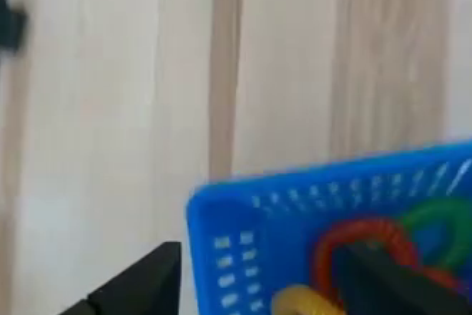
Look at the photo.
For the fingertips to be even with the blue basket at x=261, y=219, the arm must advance 86 mm.
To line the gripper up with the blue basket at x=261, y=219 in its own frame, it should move 7 mm right and 31 mm down.
